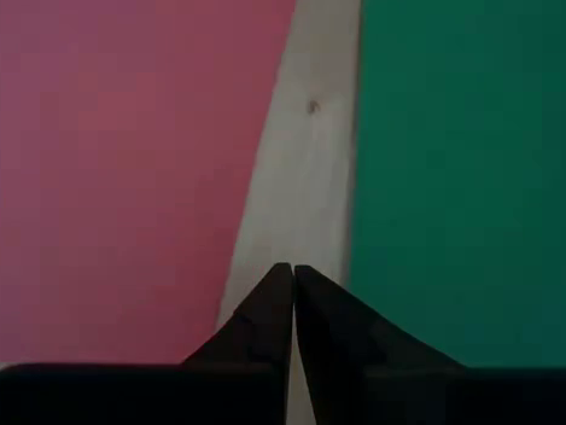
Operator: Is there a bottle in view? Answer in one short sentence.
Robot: No, there is no bottle in view.
Operator: Could you work out the distance between point [104, 162] and the bare wood strip @ [307, 139]?
Robot: 69 mm
Operator: Roughly how far is the green sheet @ [494, 164] from the red sheet @ [73, 152] in the actual scene?
Robot: 142 mm
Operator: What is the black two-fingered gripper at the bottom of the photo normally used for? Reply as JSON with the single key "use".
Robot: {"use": "grasping and holding objects"}
Operator: Looking at this photo, what's the depth of the bare wood strip @ [307, 139]?
Robot: 132 mm
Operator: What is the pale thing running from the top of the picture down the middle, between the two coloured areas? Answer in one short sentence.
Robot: It is a strip of bare wood with a small knot in it.
